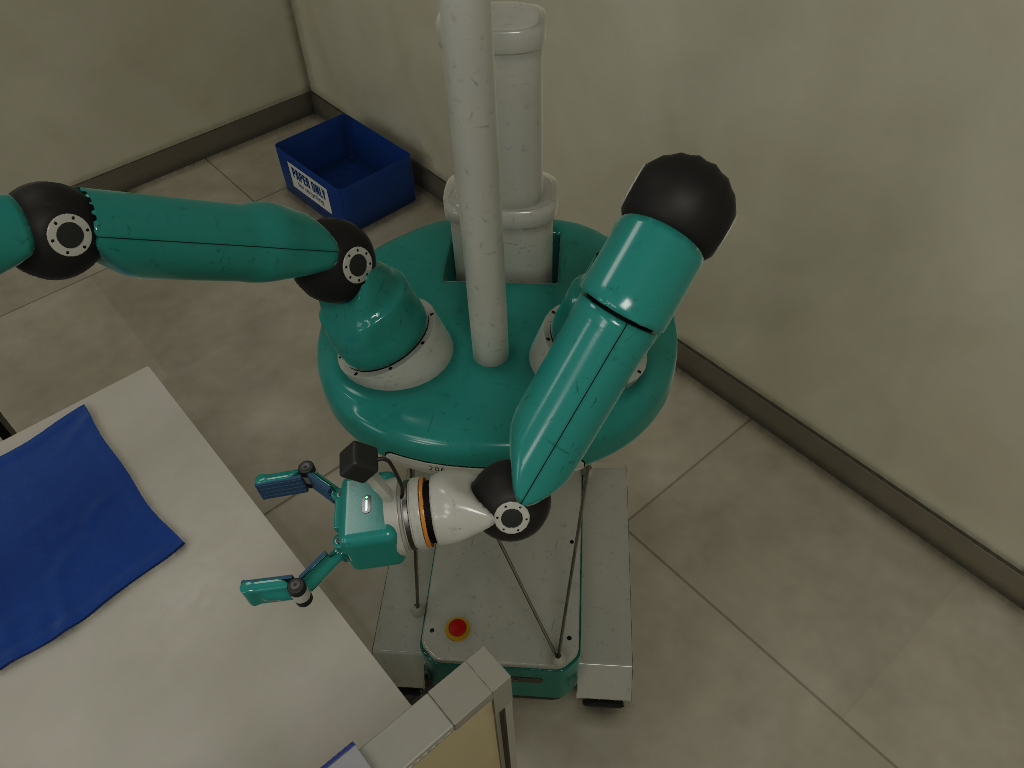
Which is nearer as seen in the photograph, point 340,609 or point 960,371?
point 960,371

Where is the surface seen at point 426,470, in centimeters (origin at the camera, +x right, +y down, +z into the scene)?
(-11.7, 11.9, 108.5)

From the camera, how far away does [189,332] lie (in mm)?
2375

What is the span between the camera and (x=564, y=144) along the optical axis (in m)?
2.12

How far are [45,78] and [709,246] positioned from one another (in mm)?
2654

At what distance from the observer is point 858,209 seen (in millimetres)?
1531

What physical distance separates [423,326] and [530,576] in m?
0.67

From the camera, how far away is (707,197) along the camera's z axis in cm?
61.9

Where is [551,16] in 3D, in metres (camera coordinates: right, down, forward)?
(0.095, -0.886, 1.909)

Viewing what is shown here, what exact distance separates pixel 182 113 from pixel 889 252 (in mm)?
2467

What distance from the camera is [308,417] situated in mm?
2135

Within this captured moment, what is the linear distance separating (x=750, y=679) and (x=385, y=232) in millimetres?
1788

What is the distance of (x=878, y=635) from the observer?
167.9cm

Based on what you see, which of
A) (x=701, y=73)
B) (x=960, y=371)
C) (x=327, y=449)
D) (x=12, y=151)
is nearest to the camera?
(x=960, y=371)

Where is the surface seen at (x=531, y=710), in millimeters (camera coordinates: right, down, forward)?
(39, 658, 1596)

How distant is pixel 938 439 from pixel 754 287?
0.51m

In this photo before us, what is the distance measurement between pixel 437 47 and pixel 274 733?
6.653ft

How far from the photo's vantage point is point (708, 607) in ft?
5.69

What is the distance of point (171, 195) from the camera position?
2.86 meters

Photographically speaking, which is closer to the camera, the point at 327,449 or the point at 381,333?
the point at 381,333

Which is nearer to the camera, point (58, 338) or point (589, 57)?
point (589, 57)

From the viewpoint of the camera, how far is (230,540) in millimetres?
1015

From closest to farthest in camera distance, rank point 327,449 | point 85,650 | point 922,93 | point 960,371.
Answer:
point 85,650 < point 922,93 < point 960,371 < point 327,449
